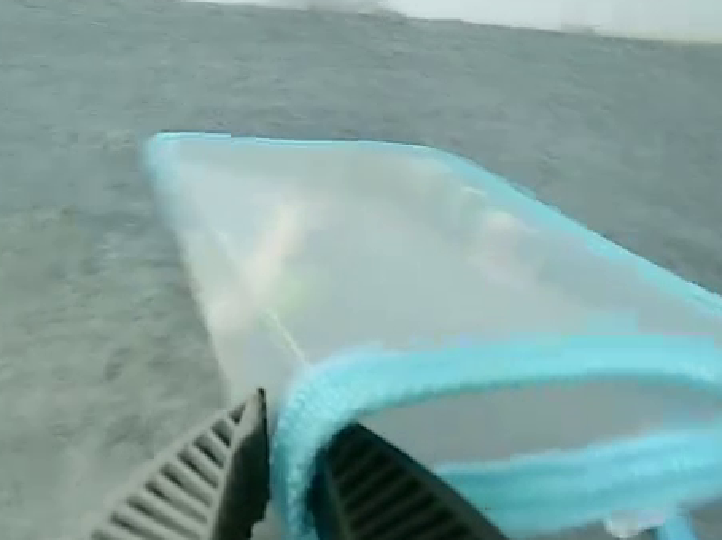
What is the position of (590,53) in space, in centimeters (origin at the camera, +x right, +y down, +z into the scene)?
(12.6, -11.9, 40.3)

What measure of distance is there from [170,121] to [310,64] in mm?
81

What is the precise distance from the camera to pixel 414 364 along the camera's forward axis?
118mm

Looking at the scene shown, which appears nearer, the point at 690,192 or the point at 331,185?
the point at 331,185

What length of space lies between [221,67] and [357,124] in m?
0.072

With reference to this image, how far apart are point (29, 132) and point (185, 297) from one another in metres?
0.111

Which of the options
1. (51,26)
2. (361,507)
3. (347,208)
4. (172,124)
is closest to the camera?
(361,507)

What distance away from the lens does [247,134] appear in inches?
12.44

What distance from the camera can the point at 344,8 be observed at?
39.4 cm

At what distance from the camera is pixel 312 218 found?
0.822 feet

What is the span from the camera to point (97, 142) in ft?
0.982

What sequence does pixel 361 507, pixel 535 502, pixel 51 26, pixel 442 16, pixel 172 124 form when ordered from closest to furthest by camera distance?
1. pixel 361 507
2. pixel 535 502
3. pixel 172 124
4. pixel 51 26
5. pixel 442 16

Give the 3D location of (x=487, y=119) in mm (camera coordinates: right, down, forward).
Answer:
(61, -72, 350)

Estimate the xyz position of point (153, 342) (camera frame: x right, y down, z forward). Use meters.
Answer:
(-0.068, 0.024, 0.235)

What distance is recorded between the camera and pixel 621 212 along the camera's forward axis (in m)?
0.316

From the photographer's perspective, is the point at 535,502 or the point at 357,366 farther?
the point at 535,502

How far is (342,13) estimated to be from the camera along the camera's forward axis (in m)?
0.395

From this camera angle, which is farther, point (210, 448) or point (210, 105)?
point (210, 105)

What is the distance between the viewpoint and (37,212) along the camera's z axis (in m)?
0.268

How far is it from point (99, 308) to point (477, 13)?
0.272 m

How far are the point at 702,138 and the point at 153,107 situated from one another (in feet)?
0.865

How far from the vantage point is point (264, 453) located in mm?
121
